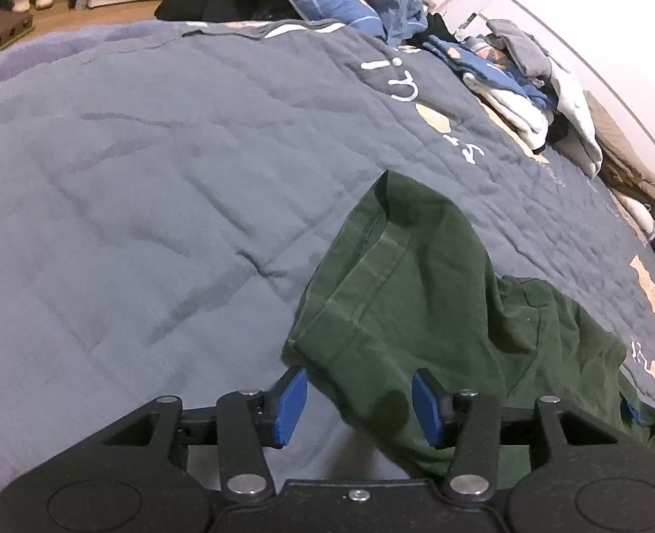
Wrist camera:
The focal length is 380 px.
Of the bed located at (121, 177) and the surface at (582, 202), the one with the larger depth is the surface at (582, 202).
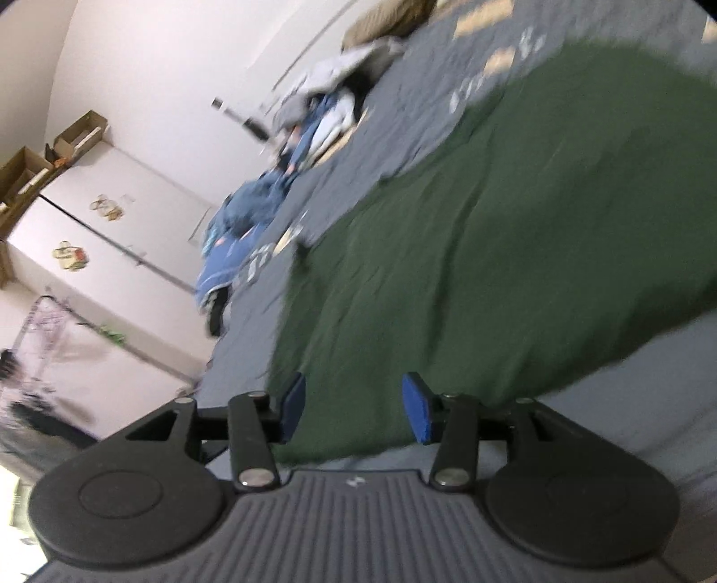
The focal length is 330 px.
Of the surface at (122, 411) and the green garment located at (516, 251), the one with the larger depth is the surface at (122, 411).
